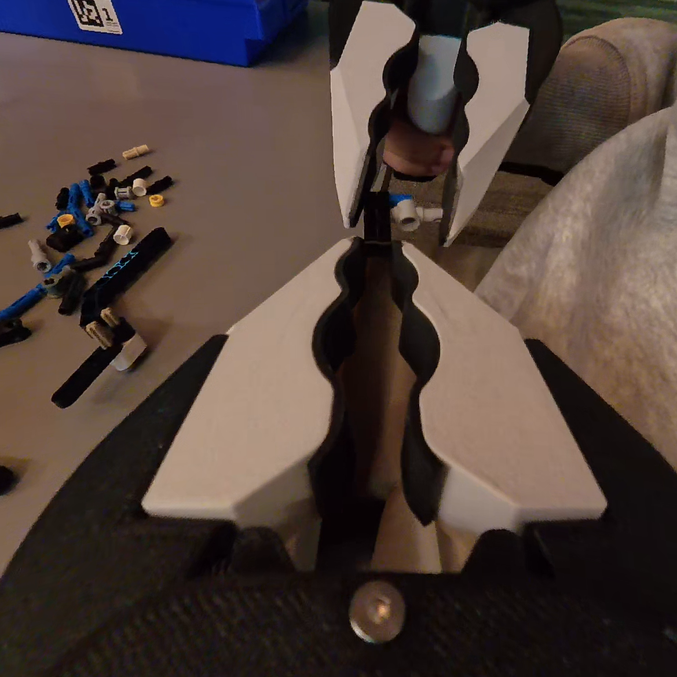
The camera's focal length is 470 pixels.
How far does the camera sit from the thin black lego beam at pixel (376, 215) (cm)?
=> about 15.0 cm
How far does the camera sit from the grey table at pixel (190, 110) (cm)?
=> about 35.0 cm
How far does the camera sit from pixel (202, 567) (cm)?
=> about 6.3 cm
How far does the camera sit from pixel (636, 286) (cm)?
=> about 14.2 cm
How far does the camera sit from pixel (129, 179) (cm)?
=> about 28.4 cm
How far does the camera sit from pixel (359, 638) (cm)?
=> about 5.2 cm
